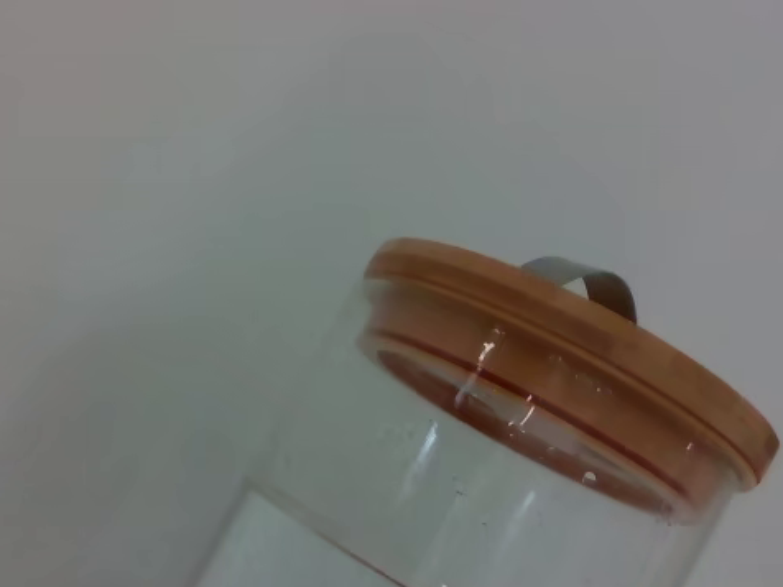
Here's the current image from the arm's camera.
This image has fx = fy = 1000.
Which one is closer to the lens, the curved metal handle at (604, 288) or the round bamboo lid at (645, 395), in this image?
Should be the round bamboo lid.
how long the round bamboo lid at (645, 395) in real life
13.8 centimeters.
Could you tell me how far apart the curved metal handle at (604, 288) and the round bamboo lid at (645, 395) really are?
Roughly 6.4 centimeters.
